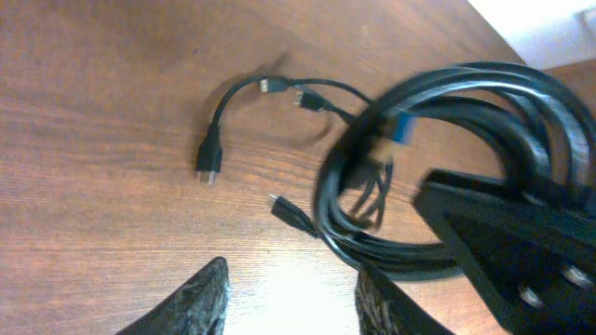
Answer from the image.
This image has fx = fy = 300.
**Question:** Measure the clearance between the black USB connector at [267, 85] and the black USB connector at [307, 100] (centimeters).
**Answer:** 1.7 cm

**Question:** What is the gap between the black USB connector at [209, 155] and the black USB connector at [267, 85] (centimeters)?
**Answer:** 6.3 cm

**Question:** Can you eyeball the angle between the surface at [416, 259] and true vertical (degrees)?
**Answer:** 53 deg

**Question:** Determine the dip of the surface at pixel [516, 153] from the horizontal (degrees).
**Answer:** 78 deg

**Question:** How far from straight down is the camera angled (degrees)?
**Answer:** 37 deg

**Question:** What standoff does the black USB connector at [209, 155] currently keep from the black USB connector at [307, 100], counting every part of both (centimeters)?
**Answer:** 9.8 cm

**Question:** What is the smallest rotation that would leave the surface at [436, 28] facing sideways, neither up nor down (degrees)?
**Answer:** 90 deg

